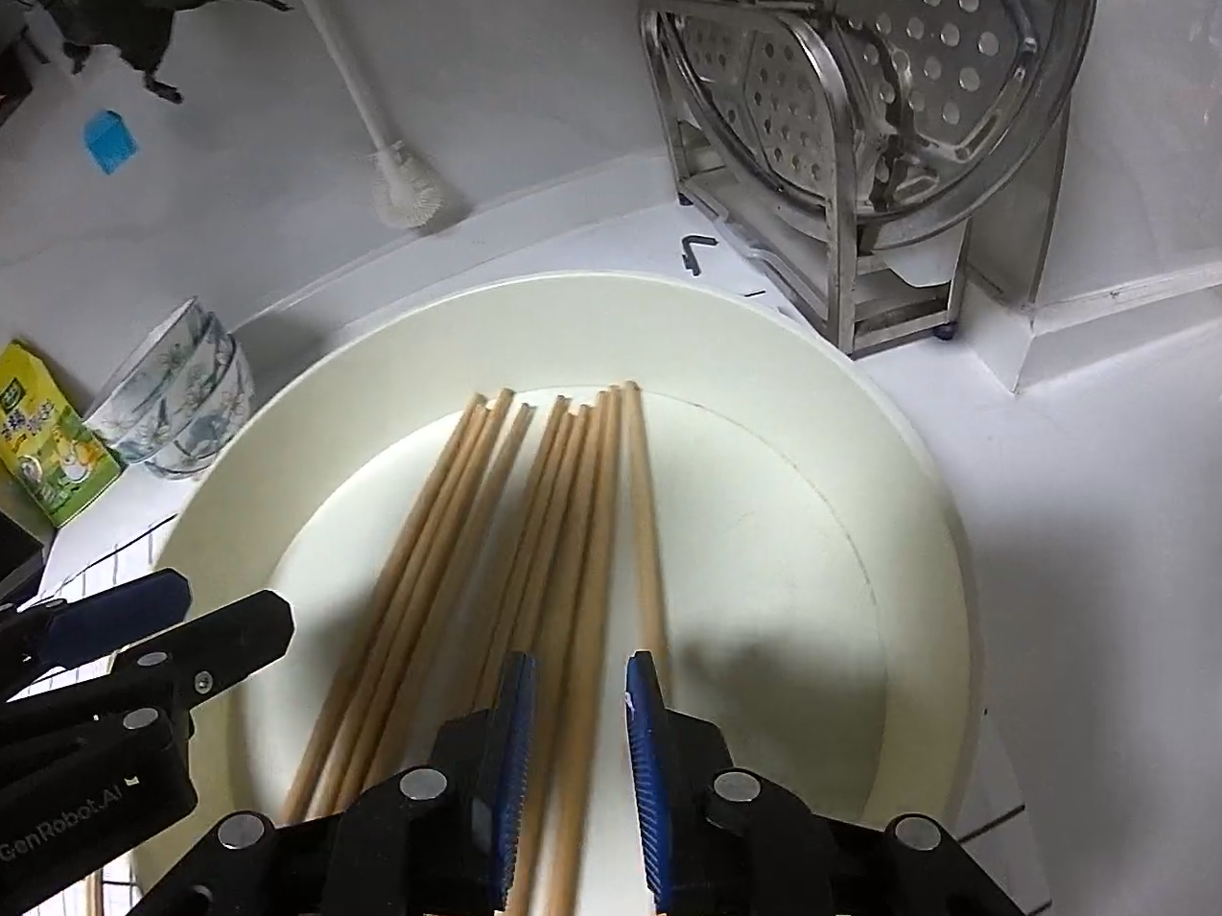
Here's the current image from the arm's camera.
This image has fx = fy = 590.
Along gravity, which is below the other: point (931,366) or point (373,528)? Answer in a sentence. It's point (931,366).
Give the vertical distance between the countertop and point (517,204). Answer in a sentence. Its height is 0.036 m.
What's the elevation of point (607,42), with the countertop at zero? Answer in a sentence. It's 0.136 m up.
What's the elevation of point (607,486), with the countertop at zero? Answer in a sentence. Its height is 0.027 m.
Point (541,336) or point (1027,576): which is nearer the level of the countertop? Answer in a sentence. It's point (1027,576).
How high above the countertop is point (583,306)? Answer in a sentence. Its height is 0.068 m.
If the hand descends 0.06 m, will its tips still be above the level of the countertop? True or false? true
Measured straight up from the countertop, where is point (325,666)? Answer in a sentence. Its height is 0.023 m.
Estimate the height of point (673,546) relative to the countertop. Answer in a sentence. It's 0.025 m up.
